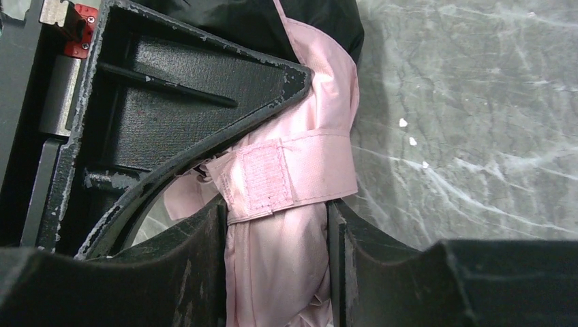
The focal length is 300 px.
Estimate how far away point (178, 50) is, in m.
0.110
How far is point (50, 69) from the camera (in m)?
0.100
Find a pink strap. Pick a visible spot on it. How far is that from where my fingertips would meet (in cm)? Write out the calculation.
Where the fingertips would meet: at (282, 199), depth ≈ 14.9 cm
Pink strap: at (290, 172), depth ≈ 11.3 cm
Ahead = object depth - fingertip depth = 11.3 - 14.9 = -3.6 cm
Right of the fingertips ≈ 0.4 cm
Down from the fingertips ≈ -1.5 cm
Distance = sqrt(ahead^2 + right^2 + down^2) = sqrt((-3.6)^2 + 0.4^2 + (-1.5)^2) = 3.9 cm
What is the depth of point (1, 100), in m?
0.092
